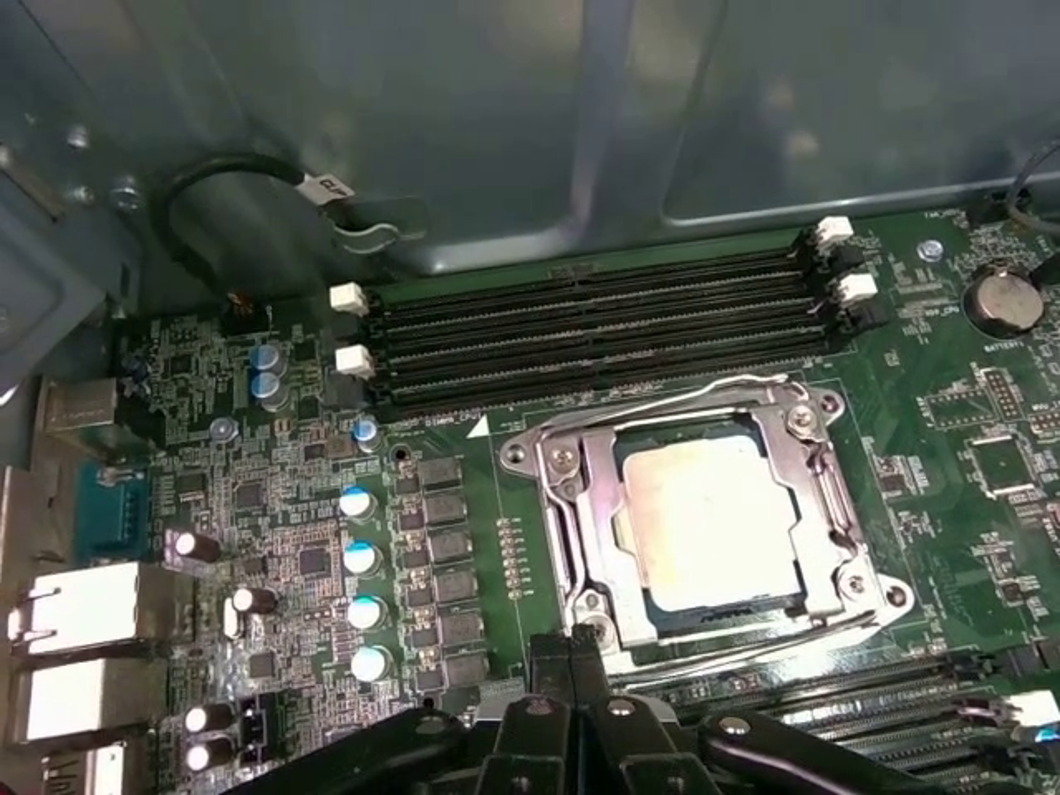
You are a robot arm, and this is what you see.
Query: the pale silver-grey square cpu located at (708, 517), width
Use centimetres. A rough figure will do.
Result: 4 cm.
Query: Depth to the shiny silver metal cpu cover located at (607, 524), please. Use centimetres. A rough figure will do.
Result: 17 cm.
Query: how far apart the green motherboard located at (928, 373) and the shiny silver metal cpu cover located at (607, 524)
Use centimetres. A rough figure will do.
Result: 11 cm.
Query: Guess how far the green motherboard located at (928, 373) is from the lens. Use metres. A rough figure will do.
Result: 0.20 m.
